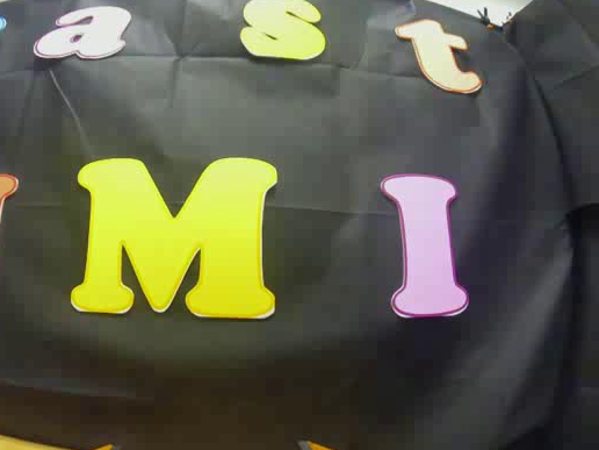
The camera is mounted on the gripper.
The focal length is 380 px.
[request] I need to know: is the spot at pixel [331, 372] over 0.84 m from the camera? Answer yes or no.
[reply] no
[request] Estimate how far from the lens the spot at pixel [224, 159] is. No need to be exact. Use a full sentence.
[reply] Along the camera's viewing axis, the spot at pixel [224, 159] is 0.67 m out.
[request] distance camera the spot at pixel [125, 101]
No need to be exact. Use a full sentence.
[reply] From the viewpoint of this photo, the spot at pixel [125, 101] is 0.67 m away.
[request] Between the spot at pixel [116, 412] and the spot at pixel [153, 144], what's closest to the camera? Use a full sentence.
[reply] Comparing how far the spot at pixel [116, 412] and the spot at pixel [153, 144] are from the camera, the nearer is the spot at pixel [116, 412].
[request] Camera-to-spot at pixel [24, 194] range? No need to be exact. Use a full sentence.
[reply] The picture puts the spot at pixel [24, 194] at a depth of 0.57 m.
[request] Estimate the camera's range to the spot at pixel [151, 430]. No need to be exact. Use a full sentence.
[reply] The scene depth at the spot at pixel [151, 430] is 0.55 m.
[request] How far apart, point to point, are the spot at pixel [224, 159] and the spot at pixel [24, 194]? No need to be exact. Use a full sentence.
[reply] distance from the spot at pixel [224, 159] to the spot at pixel [24, 194] is roughly 0.39 m
